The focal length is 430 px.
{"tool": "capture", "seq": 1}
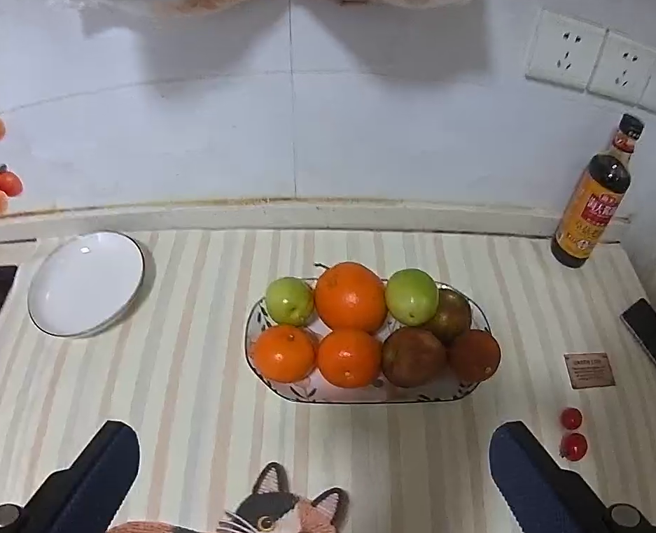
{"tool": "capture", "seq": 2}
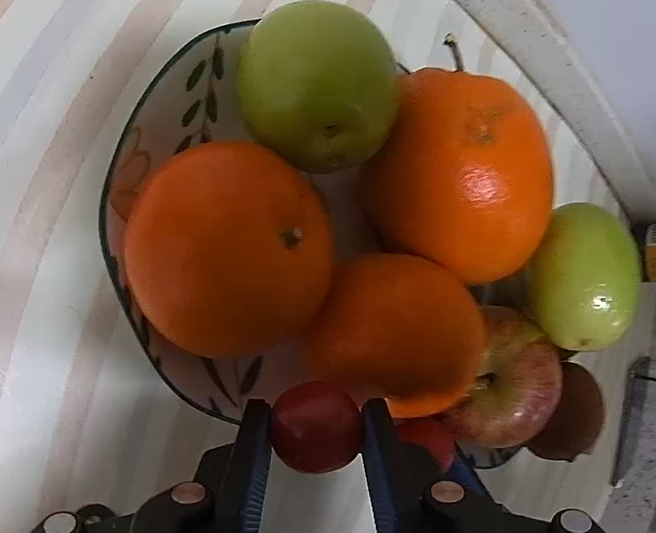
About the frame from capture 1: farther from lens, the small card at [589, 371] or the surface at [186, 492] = small card at [589, 371]
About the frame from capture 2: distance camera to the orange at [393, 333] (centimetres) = 12.3
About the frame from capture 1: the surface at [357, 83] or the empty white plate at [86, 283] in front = surface at [357, 83]
